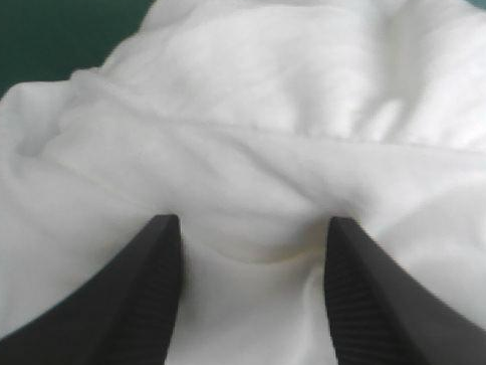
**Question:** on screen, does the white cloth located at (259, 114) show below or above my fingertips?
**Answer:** above

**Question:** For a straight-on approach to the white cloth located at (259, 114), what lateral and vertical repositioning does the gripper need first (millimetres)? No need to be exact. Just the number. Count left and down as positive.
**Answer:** [-1, -33]

